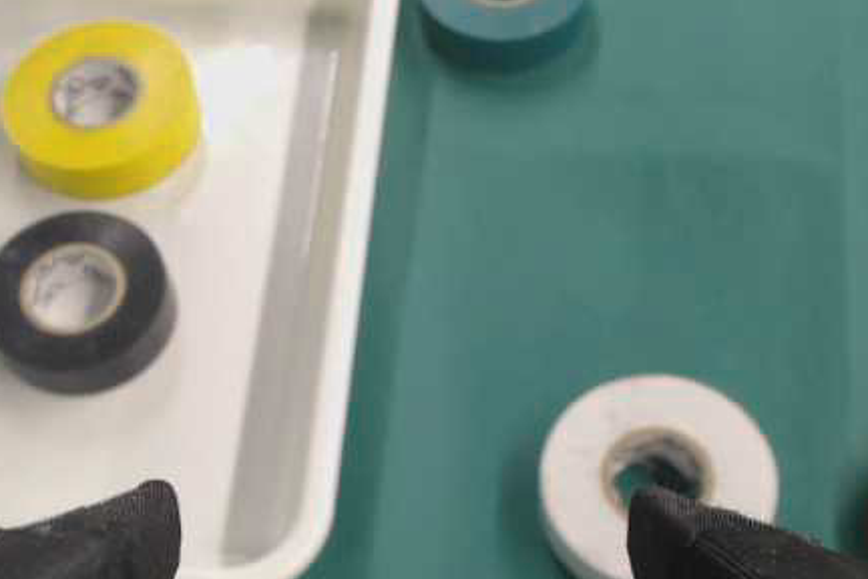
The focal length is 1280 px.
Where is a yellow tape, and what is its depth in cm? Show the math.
Pixel: (99, 109)
Edge pixels: (11, 140), (192, 80)
Span in the image = √((192 − 11)² + (140 − 80)²) = 191 px
Physical span ≈ 7.3 cm
Distance = focal length × physical span / span in the image = 1280 × 7.3 / 191 = 48.9 cm
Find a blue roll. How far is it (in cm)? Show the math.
Pixel: (493, 25)
Edge pixels: (430, 26), (579, 26)
Span in the image = 579 − 430 = 149 px
Physical span ≈ 6.0 cm
Distance = focal length × physical span / span in the image = 1280 × 6.0 / 149 = 51.5 cm
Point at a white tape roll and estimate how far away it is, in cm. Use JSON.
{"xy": [643, 421], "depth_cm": 43.3}
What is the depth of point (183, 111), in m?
0.495
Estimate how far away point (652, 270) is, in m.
0.479
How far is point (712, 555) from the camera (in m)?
0.133
